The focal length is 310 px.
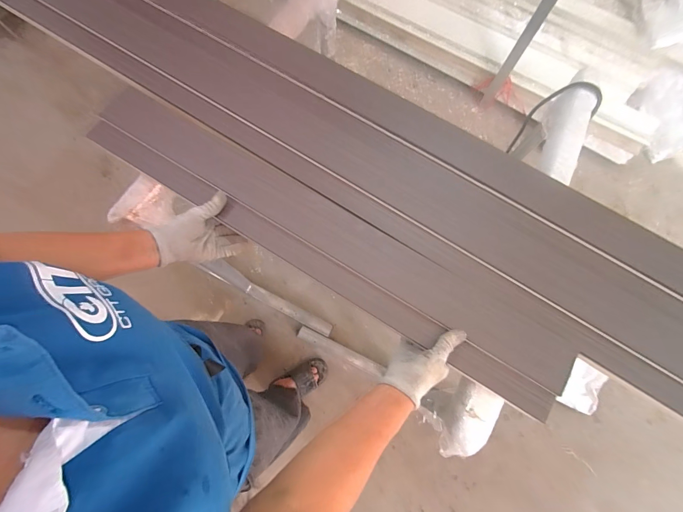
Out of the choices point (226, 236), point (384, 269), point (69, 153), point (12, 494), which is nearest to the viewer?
point (12, 494)

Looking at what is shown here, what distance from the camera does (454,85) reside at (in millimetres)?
1537

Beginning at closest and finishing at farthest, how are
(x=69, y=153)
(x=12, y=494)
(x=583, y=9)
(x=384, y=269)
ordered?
(x=12, y=494)
(x=384, y=269)
(x=583, y=9)
(x=69, y=153)

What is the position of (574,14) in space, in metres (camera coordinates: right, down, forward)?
(0.935, -0.970, 1.237)

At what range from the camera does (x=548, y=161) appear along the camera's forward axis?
60.6 cm

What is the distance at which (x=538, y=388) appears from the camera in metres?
0.44

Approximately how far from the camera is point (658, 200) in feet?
4.41

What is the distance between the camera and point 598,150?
133.2 cm

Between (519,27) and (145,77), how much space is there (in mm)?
1406

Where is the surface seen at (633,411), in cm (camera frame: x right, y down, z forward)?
(108.6, 57.9, 114.4)

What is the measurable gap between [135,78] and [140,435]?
669mm

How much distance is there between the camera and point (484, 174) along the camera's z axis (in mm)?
539

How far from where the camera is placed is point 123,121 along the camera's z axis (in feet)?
1.85

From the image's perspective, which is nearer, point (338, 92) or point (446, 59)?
point (338, 92)

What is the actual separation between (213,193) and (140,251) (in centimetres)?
15.4

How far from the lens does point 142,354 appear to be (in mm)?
247

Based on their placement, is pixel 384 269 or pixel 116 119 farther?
pixel 116 119

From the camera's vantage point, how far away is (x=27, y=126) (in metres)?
1.55

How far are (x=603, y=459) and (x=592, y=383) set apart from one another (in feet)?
0.85

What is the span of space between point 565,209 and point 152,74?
0.80m

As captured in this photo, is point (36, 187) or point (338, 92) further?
point (36, 187)

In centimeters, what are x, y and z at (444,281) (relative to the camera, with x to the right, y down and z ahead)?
(16.6, 4.0, 49.3)

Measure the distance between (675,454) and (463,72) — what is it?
174.5cm
